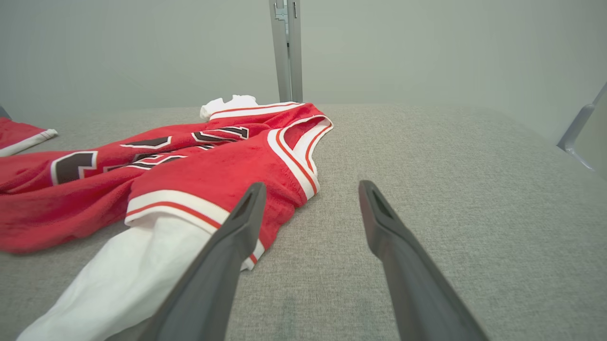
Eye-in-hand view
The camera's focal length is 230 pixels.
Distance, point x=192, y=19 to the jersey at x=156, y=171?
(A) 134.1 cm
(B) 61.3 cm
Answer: B
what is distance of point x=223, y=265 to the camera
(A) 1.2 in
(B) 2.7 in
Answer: B
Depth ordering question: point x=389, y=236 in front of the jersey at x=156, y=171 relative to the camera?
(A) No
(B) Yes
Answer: B
